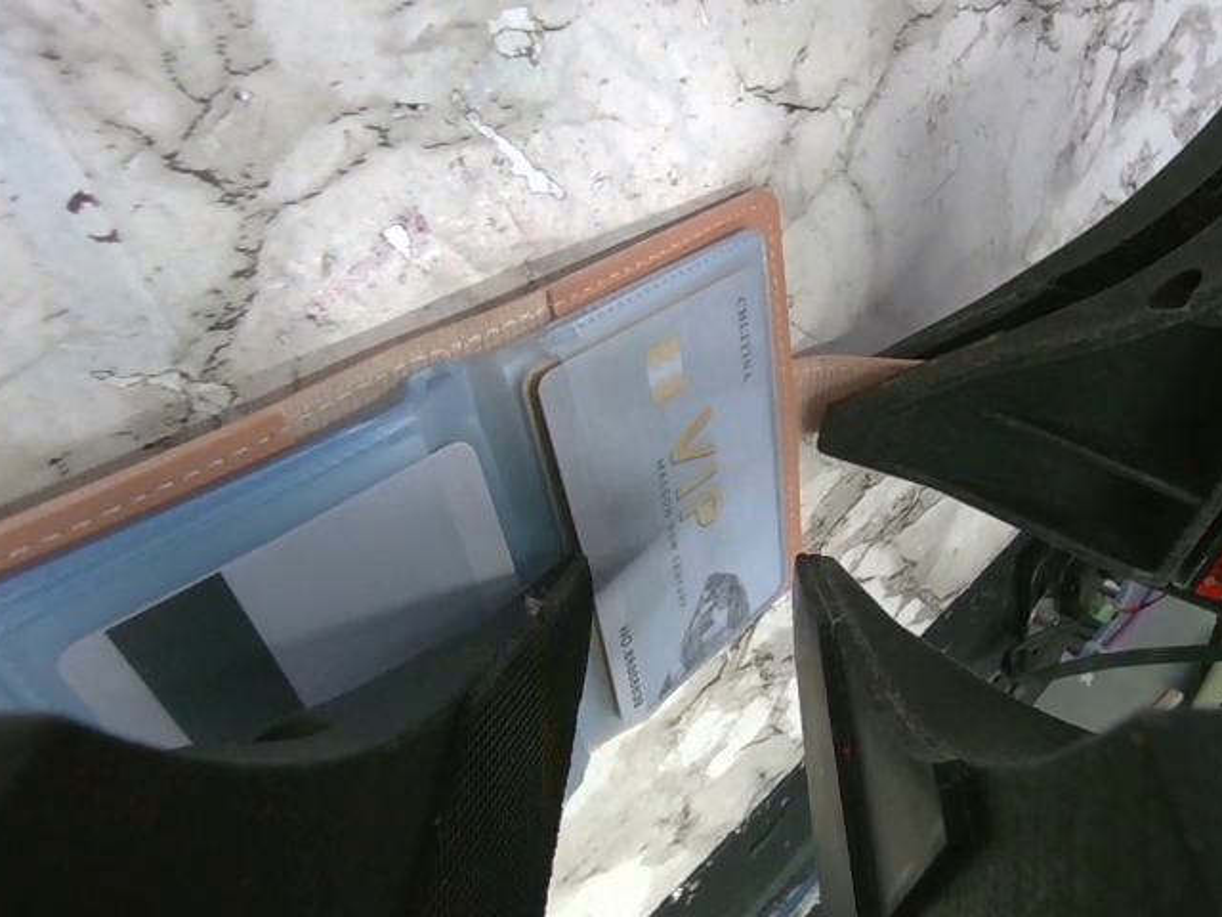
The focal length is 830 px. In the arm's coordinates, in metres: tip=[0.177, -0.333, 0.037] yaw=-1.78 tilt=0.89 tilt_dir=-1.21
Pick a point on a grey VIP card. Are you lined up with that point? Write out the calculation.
Grey VIP card: pixel (661, 400)
Where the gripper would land if it went straight down: (632, 539)
Gap right in the picture ≈ 0.009 m
Gap up in the picture ≈ 0.026 m
Picture right, in the arm's axes = (cos(yaw), sin(yaw)) = (cos(-1.78), sin(-1.78)) = (-0.208, -0.978)
Picture up, in the arm's axes = (-sin(yaw), cos(yaw)) = (0.978, -0.208)
Move = gap right × picture right + gap up × picture up = 0.009 × (-0.208, -0.978) + 0.026 × (0.978, -0.208) = (0.024, -0.014) m
Goal = tip + move = (0.177, -0.333) + (0.024, -0.014) = (0.201, -0.347) m
Distance to move = √(0.024² + (-0.014)²) = 0.028 m
Lined up (within 0.02 m)? 0.028 ≥ 0.02, so no
